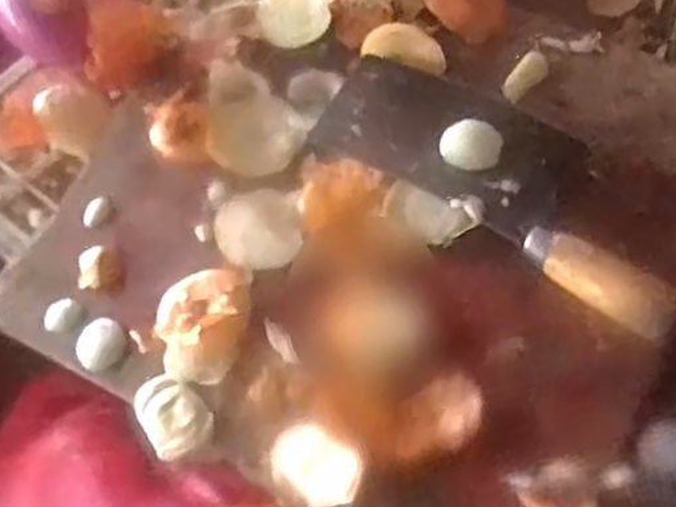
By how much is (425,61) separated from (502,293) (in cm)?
16.3

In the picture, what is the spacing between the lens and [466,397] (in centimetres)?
48.2

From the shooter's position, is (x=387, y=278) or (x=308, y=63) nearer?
(x=387, y=278)

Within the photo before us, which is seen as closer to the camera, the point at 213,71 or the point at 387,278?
the point at 387,278

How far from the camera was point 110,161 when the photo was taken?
0.608 m

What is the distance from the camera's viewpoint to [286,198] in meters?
0.551

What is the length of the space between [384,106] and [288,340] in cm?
16.0

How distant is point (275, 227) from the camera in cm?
53.8

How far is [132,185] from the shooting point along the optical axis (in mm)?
589

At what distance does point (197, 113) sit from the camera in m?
0.599

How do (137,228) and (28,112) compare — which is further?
(28,112)

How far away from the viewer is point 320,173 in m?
0.556

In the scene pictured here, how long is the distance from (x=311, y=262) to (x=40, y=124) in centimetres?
22.1

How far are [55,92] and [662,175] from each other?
1.303ft

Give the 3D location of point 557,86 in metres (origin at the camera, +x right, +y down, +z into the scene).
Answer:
(0.139, -0.105, 0.559)

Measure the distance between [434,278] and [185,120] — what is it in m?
0.195

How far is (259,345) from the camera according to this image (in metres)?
0.513

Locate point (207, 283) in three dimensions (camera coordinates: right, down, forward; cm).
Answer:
(-7.3, 1.9, 53.6)

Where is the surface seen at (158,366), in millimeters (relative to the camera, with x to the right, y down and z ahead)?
(-99, 65, 520)

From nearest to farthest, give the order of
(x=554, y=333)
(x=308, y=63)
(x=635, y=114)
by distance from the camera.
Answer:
(x=554, y=333) < (x=635, y=114) < (x=308, y=63)

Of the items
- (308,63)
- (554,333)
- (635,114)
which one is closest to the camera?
(554,333)

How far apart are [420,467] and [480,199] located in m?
0.159

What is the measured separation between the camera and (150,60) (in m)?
0.613
